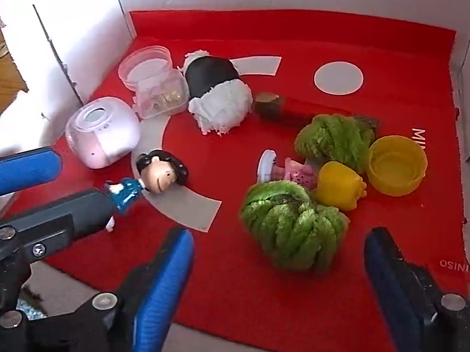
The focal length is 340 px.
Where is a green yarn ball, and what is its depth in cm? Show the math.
Location: (293, 225)
Edge pixels: (245, 198), (334, 256)
Size in the image = sqrt((334 - 245)^2 + (256 - 198)^2) = 106 px
Actual size ≈ 4.3 cm
Distance = focal length * actual size / size in the image = 340 * 4.3 / 106 = 13.8 cm
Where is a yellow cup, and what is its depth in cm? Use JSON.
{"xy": [396, 164], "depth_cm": 16.1}
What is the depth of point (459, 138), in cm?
17.8
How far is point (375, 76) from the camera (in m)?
0.216
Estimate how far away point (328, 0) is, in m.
0.216
